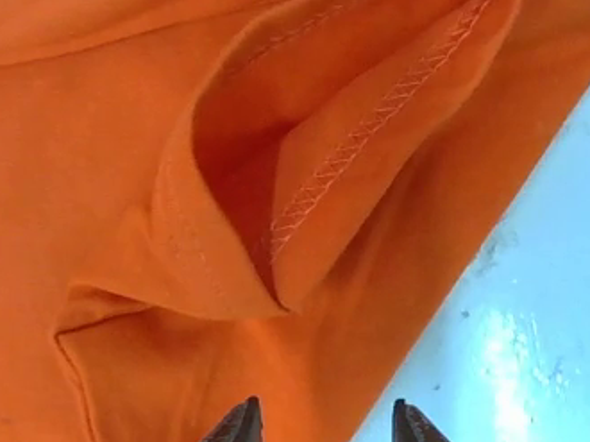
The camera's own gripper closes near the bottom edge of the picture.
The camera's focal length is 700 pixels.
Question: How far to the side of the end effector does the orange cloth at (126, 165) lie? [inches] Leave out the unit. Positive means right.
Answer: -2.1

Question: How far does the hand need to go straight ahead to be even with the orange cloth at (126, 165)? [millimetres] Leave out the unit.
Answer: 74

